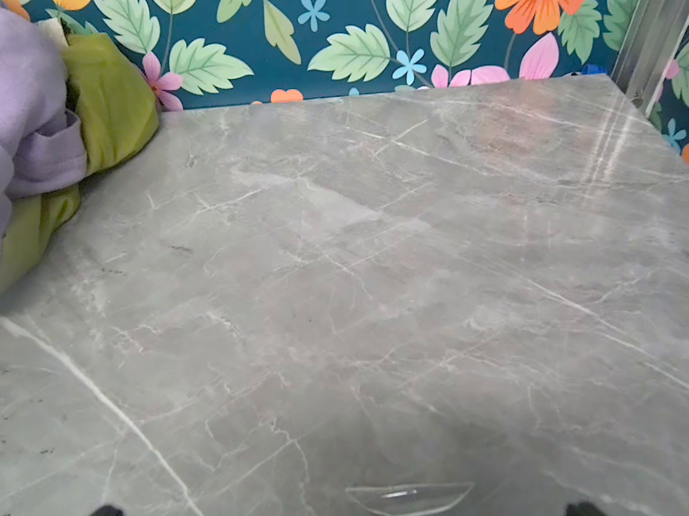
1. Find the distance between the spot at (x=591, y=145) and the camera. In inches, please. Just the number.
13.4
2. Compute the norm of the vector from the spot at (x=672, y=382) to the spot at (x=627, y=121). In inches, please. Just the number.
9.0
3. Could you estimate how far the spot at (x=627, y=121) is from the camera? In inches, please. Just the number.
14.1
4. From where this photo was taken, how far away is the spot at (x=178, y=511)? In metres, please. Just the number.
0.185
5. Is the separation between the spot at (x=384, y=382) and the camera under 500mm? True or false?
True.
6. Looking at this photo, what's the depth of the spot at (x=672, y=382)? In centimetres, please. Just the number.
20.9
